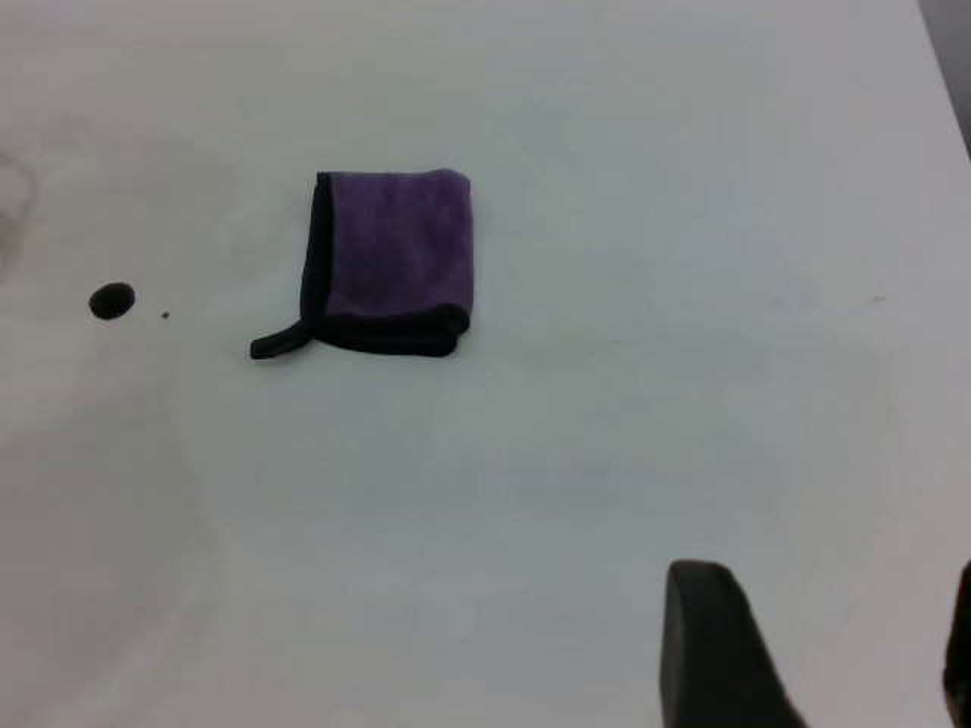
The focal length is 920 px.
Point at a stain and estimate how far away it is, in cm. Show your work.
Pixel: (111, 301)
Edge pixels: (92, 314), (131, 288)
Apparent size = sqrt((131 - 92)**2 + (314 - 288)**2) = 47 px
Actual size ~ 2.8 cm
Distance from the camera = focal length * actual size / apparent size = 920 * 2.8 / 47 = 54.8 cm
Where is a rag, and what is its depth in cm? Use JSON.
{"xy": [395, 251], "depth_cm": 57.4}
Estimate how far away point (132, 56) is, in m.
0.684
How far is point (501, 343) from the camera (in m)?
0.555
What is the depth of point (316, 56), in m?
0.683
